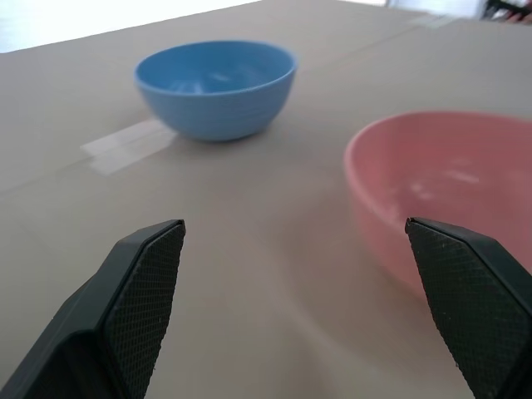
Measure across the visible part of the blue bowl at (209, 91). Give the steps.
Real span: about 11.7 cm
Edges: (140, 91), (288, 91)
Span in pixels = 288 - 140 = 148 px
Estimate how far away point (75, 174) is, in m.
0.261
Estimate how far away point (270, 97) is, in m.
0.257
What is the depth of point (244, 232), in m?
0.205
